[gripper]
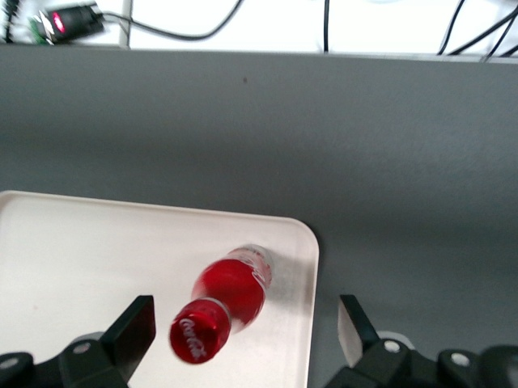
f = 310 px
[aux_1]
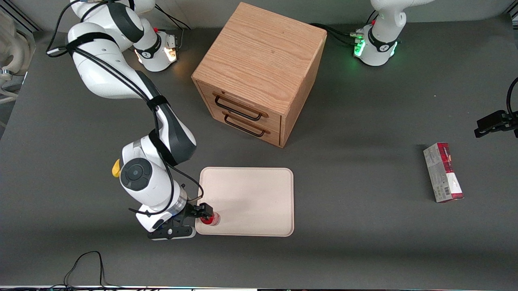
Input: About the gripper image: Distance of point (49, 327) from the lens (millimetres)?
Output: about 349 mm
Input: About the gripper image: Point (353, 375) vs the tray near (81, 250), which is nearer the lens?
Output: point (353, 375)
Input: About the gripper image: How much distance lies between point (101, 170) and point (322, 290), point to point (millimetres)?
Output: about 283 mm
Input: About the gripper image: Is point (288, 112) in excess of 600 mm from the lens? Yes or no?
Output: no
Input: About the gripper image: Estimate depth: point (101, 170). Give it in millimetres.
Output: about 357 mm
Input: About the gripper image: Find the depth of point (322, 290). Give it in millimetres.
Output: about 329 mm
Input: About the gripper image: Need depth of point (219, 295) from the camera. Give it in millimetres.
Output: about 202 mm
